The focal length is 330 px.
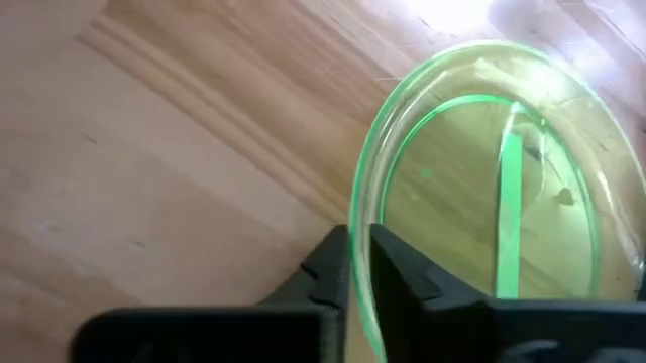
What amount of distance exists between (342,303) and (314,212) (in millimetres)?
57

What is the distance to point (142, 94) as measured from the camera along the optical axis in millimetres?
103

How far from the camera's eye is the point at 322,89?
0.124 metres

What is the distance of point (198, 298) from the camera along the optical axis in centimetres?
10.0

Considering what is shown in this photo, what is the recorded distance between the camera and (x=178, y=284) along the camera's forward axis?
0.099m

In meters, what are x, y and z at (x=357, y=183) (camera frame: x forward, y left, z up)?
(0.123, -0.011, 0.000)

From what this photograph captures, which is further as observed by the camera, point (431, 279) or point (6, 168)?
point (6, 168)

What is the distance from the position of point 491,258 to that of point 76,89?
0.531 ft

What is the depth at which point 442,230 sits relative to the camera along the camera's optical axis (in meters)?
0.132

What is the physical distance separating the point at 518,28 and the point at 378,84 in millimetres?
91

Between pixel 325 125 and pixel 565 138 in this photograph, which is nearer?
pixel 325 125

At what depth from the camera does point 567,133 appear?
164 millimetres

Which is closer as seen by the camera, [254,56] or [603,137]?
[254,56]

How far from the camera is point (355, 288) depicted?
0.114m

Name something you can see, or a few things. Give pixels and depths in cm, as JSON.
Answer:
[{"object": "translucent neon green round plate", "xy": [485, 192], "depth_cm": 14.2}]

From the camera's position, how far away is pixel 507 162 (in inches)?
5.84

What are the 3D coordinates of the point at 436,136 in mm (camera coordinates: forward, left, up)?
(137, -45, 19)
